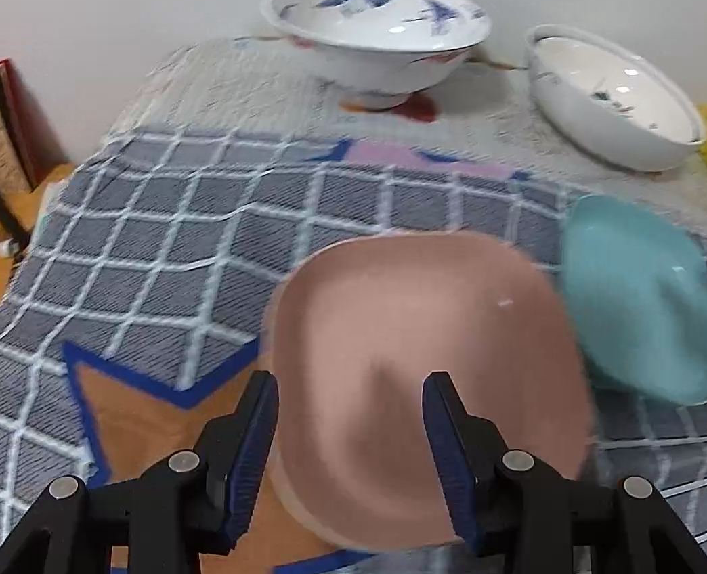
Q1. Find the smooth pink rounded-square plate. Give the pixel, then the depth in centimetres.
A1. (391, 342), 20 cm

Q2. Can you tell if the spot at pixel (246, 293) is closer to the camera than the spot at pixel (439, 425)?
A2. no

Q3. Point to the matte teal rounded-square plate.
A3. (642, 308)

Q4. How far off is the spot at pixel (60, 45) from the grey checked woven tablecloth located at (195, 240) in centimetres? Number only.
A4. 42

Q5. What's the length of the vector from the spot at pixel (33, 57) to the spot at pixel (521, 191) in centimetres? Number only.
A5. 61

